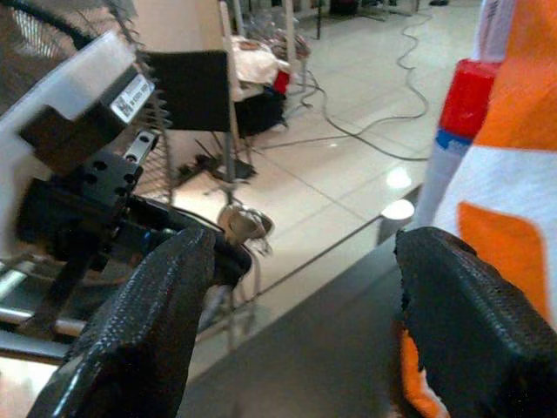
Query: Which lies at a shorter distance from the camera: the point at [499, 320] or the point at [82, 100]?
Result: point at [499, 320]
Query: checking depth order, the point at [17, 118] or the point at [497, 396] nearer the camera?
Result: point at [497, 396]
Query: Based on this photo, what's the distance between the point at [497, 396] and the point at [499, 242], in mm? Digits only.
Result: 134
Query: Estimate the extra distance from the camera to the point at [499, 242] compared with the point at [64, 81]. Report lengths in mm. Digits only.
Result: 60
